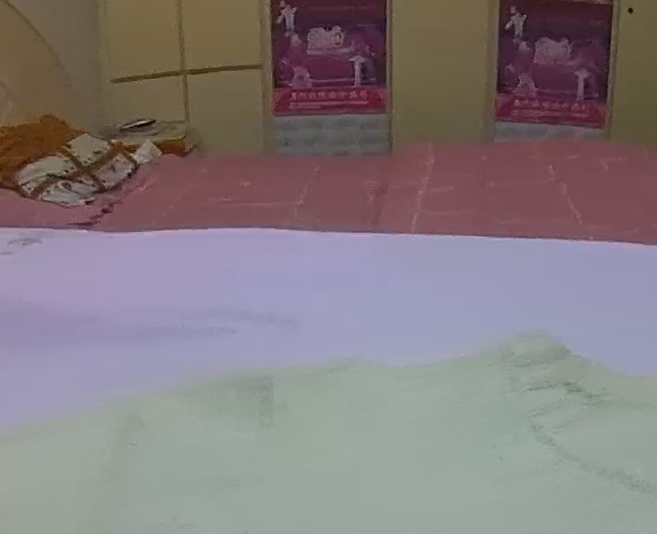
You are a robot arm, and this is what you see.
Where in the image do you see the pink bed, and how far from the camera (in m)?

(449, 187), 1.41 meters

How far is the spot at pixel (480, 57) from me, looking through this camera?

2.27 meters

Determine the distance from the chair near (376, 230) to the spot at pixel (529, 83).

This image doesn't seem to have a chair in it.

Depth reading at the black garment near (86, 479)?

There isn't a black garment in this view.

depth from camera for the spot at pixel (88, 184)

1.59 meters

